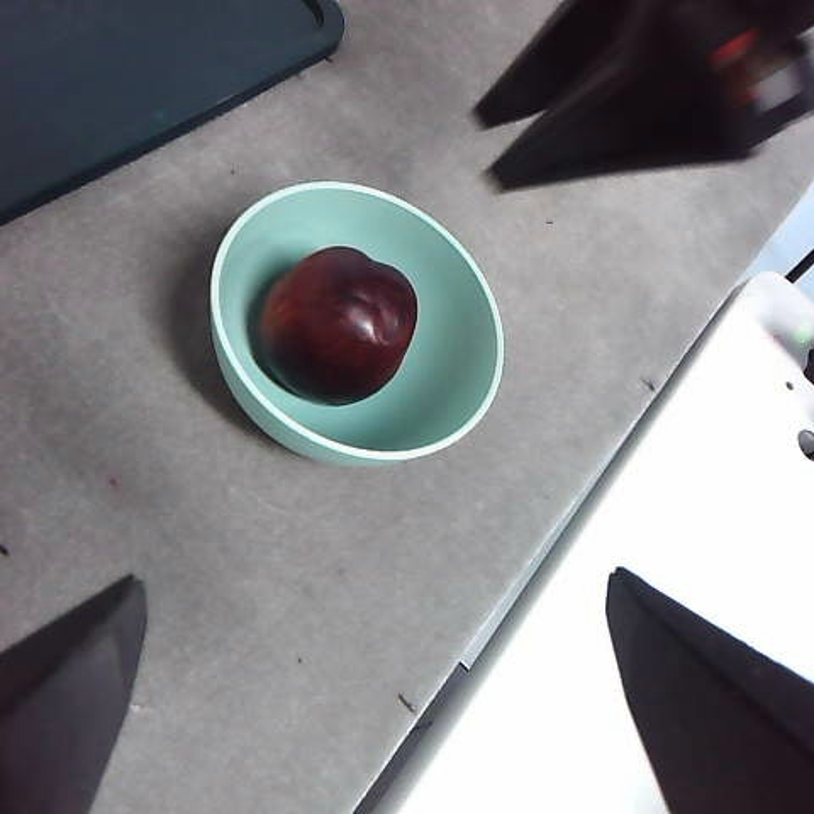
**Question:** Am I right that the plum is wider than 10 cm?
**Answer:** No.

**Question:** Please estimate how far the dark tray at (44, 87) lies from the plum at (341, 323). No need to be exact.
**Answer:** 18 cm.

**Question:** Is the plum farther from the camera than the bowl, or is it the other way around?
**Answer:** The bowl.

**Question:** Camera-to-dark tray range? No need to be exact.
**Answer:** 34 cm.

